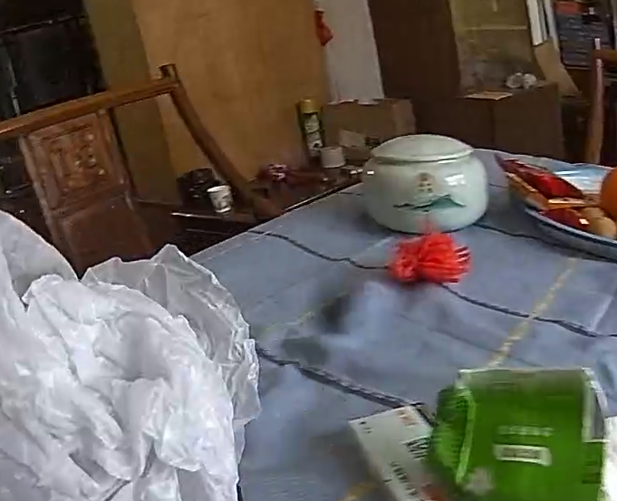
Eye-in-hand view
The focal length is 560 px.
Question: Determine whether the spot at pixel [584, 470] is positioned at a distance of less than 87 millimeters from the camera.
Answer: no

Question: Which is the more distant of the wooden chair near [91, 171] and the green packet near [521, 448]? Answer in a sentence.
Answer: Of the pair the wooden chair near [91, 171] and the green packet near [521, 448], the one farther out is the wooden chair.

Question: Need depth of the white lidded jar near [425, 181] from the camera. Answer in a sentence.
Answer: The distance from the camera to the white lidded jar near [425, 181] comes out to 550 millimeters.

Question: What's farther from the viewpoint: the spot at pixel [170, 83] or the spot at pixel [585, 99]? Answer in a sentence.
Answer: Of the spot at pixel [170, 83] and the spot at pixel [585, 99], the one sitting further away is the spot at pixel [585, 99].

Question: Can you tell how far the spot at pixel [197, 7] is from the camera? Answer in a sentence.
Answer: The camera depth at the spot at pixel [197, 7] is 2114 millimeters.

